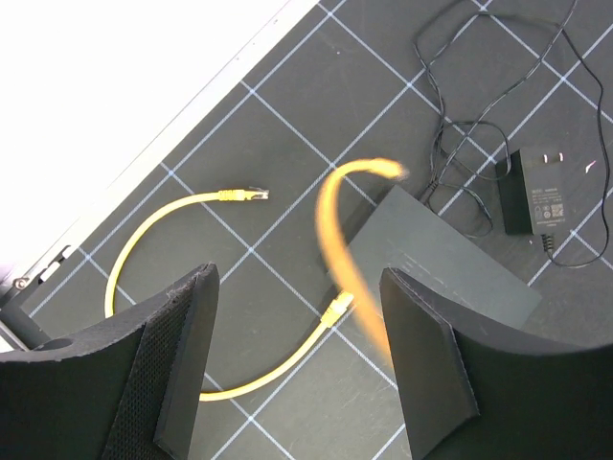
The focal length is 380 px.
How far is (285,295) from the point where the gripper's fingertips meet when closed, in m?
0.20

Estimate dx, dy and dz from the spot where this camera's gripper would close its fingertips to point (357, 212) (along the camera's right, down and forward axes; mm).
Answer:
(50, -36, 197)

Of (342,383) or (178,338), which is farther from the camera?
(342,383)

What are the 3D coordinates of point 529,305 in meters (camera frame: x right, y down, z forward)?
(0.187, 0.062, 0.315)

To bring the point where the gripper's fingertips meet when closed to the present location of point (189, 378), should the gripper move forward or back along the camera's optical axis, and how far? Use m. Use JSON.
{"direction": "back", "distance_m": 0.036}

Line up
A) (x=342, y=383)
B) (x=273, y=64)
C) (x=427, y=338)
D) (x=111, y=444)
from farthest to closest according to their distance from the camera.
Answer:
(x=273, y=64), (x=342, y=383), (x=427, y=338), (x=111, y=444)

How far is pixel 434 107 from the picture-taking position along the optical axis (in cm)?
35.5

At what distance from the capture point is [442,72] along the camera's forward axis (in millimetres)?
358

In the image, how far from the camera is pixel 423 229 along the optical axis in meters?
0.32

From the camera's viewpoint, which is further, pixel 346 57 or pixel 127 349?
pixel 346 57

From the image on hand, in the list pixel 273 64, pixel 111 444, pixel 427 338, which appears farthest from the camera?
pixel 273 64

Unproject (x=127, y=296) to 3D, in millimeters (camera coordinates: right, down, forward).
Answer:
(-162, 58, 338)

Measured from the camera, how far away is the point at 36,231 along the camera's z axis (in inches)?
13.53

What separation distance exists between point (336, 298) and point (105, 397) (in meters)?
0.27

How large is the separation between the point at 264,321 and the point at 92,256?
168 mm

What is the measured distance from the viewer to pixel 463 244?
32.0 centimetres

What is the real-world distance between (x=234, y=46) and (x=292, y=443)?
0.37 metres

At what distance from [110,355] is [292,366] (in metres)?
0.28

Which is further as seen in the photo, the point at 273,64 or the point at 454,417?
the point at 273,64

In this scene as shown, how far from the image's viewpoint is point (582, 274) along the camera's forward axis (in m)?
0.34

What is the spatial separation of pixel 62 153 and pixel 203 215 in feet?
0.42

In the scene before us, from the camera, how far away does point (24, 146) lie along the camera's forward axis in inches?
11.10

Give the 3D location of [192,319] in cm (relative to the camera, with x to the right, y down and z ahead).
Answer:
(-3.6, 2.7, 11.7)

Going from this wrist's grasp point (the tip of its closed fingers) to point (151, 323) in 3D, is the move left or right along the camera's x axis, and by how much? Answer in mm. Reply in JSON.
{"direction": "left", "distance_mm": 34}

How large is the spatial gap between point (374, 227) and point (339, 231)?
0.04 meters

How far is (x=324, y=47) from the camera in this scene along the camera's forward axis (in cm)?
35.9

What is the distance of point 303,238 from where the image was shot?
1.129 ft
